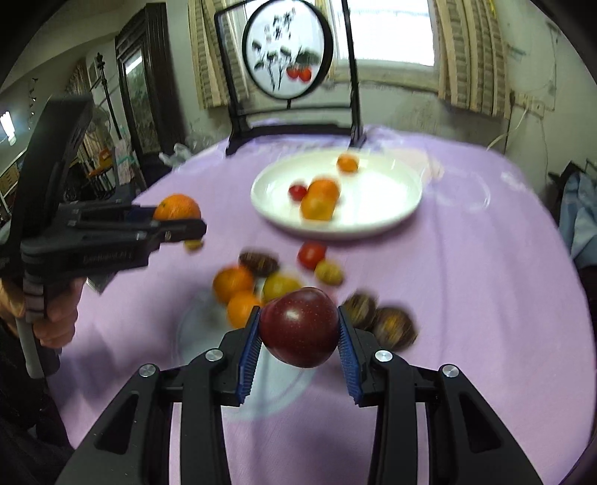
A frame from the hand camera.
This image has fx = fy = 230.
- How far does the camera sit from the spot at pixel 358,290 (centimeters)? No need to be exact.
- 23 cm
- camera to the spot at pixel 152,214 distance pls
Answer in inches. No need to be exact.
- 7 in
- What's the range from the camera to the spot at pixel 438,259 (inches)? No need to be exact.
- 9 in
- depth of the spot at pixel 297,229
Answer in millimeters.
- 264 mm
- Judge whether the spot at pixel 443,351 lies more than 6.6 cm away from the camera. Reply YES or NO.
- YES
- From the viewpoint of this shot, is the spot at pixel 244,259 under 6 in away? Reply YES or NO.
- NO
